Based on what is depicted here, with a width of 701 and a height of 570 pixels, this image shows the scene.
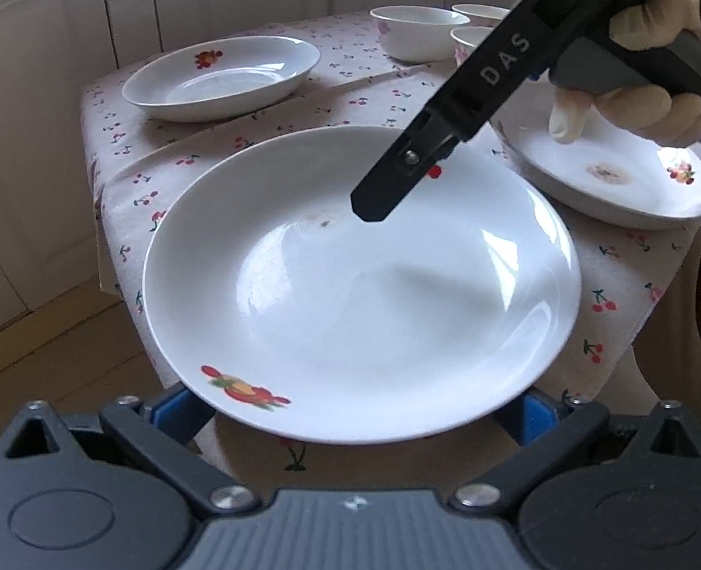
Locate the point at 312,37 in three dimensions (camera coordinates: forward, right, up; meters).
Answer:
(0.474, -0.050, 0.320)

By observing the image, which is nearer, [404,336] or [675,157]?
[404,336]

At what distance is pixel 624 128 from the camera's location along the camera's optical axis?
5.93 inches

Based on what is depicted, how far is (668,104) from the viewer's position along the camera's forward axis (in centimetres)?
12.8

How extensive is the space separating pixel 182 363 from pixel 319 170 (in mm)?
135

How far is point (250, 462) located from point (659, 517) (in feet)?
0.41

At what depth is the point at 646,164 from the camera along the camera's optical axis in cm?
26.2

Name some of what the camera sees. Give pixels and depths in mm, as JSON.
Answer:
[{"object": "counter", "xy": [360, 82], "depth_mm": 346}]

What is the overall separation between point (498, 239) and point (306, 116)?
0.638 feet

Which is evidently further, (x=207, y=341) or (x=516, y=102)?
(x=516, y=102)

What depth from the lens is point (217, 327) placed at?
158 mm

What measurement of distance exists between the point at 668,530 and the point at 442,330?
0.13m

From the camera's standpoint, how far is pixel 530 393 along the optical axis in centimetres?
11.0

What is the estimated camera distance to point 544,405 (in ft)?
0.33

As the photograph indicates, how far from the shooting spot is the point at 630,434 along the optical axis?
0.08 metres

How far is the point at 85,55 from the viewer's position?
525 millimetres

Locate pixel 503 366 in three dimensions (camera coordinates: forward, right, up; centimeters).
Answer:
(13.6, 5.3, -2.8)

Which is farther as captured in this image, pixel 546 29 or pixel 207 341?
pixel 207 341
